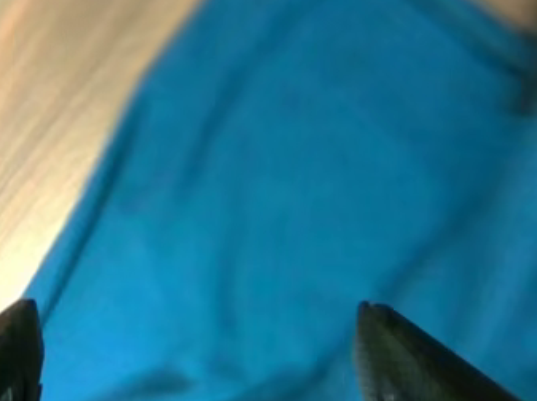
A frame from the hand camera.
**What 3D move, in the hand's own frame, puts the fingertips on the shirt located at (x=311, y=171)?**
Move the gripper 5.4 cm to the right, 6.4 cm down and 18.0 cm forward.

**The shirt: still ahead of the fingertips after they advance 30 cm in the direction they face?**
nope

